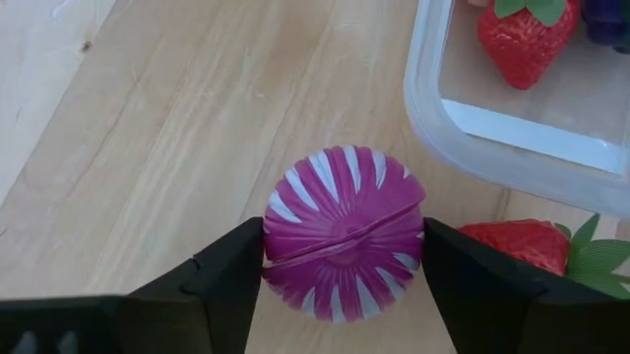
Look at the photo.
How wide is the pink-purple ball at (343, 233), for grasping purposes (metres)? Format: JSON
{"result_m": 0.048}

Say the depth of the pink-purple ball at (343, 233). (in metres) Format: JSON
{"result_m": 0.090}

